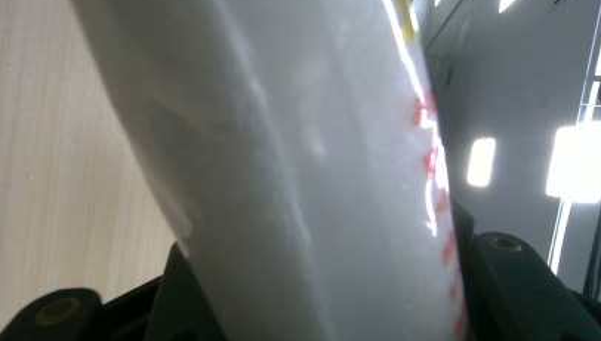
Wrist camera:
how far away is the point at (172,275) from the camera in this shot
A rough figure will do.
Roughly 7 centimetres.
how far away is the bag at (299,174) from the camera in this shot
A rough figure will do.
Roughly 5 centimetres.
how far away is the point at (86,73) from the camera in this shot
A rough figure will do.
Roughly 19 centimetres.
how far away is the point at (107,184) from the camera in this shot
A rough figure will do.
Roughly 22 centimetres.
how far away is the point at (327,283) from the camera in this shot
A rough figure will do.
Roughly 6 centimetres.
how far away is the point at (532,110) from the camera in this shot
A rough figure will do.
Roughly 200 centimetres.
